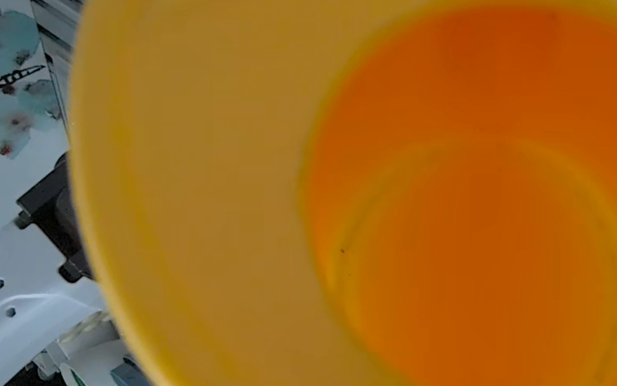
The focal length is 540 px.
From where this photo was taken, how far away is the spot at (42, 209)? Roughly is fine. Roughly 16 in from the viewpoint.
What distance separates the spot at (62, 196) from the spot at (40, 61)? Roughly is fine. roughly 13 in
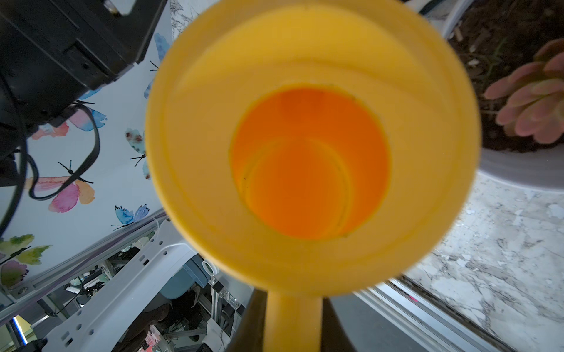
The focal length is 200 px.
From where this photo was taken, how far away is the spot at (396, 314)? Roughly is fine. Roughly 14 in from the viewpoint.
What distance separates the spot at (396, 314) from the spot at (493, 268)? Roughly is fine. roughly 7 in
